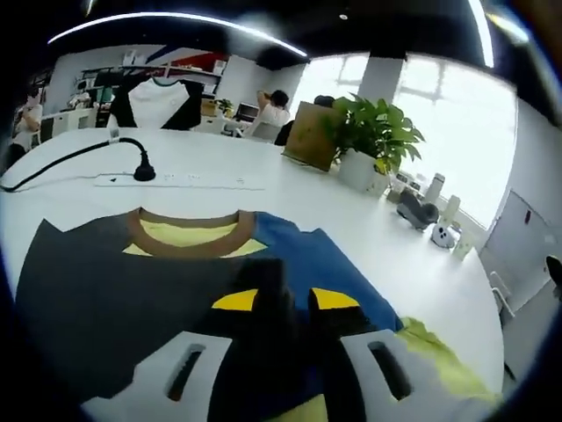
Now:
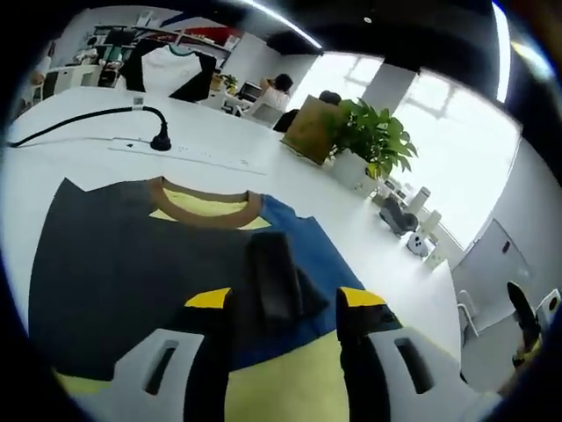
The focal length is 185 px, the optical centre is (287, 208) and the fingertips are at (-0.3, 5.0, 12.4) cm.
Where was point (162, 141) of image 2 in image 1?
[145, 171]
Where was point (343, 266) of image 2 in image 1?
[357, 277]
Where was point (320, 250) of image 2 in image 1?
[329, 264]
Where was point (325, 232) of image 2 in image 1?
[335, 243]
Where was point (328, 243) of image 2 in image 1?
[339, 255]
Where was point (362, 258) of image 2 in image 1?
[383, 264]
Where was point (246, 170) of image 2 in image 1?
[241, 188]
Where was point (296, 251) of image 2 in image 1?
[297, 273]
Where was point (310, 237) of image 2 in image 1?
[316, 252]
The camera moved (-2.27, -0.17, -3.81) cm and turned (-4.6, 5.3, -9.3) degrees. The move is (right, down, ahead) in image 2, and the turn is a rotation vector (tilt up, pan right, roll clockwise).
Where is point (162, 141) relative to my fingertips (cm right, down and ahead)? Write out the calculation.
Match in image 1: (145, 171)
Lens distortion: too large to triangulate
Depth ≈ 22.2 cm
Right of the camera ≈ -19.0 cm
Down from the camera ≈ -10.1 cm
Offset = (right, down, depth) - fingertips = (-19.0, -10.1, 22.2) - (-0.3, 5.0, 12.4) = (-18.7, -15.1, 9.8) cm
If I closed now, would that point be between the fingertips? no
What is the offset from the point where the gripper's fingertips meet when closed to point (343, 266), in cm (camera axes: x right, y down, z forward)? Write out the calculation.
Match in image 1: (357, 277)
Lens distortion: too large to triangulate
Depth ≈ 21.6 cm
Right of the camera ≈ 7.1 cm
Down from the camera ≈ 7.3 cm
Offset = (right, down, depth) - fingertips = (7.1, 7.3, 21.6) - (-0.3, 5.0, 12.4) = (7.4, 2.3, 9.2) cm
If I closed now, would that point be between the fingertips? no
